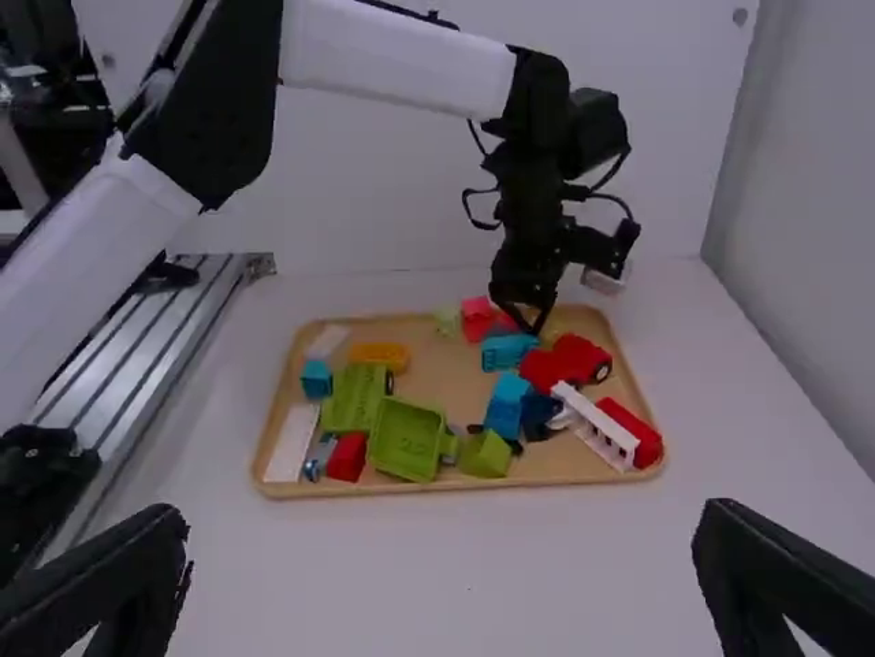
What lateral offset separates the bright blue block at (x=506, y=407) from the gripper's fingertips?
[A] 6cm left
[B] 6cm right
B
Determine if the end effector, advanced 28cm along its pointing direction, would still be short of the bright blue block at (x=506, y=407).
[A] Yes
[B] No
A
